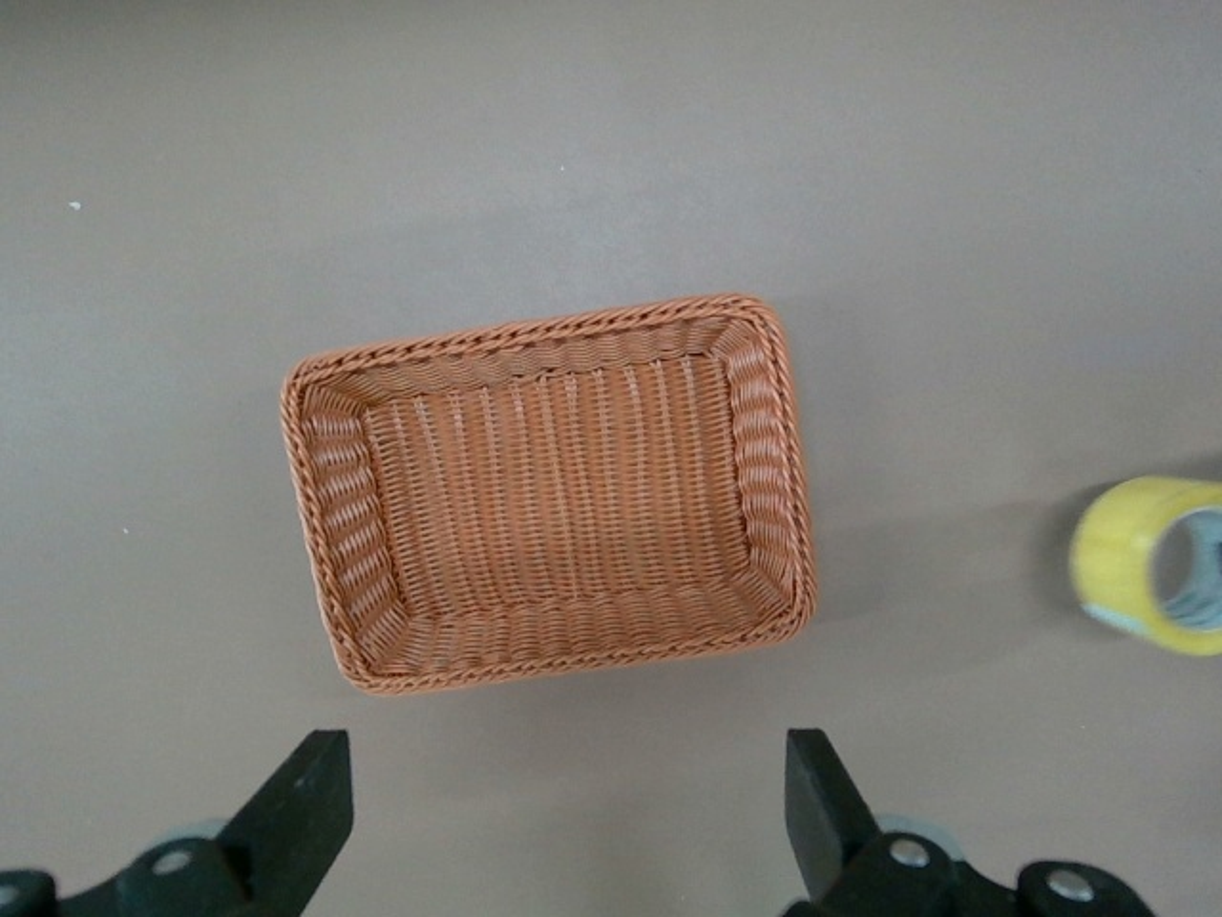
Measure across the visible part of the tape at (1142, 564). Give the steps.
True span ~ 11.7 cm
Opposite edges: (1144, 478), (1144, 639)
Span in the image = 639 - 478 = 161 px
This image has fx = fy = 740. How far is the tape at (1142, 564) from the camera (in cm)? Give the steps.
Depth = focal length * true span / span in the image = 740 * 11.7 / 161 = 53.8 cm
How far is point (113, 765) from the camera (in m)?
0.593
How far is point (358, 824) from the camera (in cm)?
59.9
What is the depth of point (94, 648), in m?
0.580
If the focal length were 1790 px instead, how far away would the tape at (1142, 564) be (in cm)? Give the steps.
Depth = focal length * true span / span in the image = 1790 * 11.7 / 161 = 130.1 cm
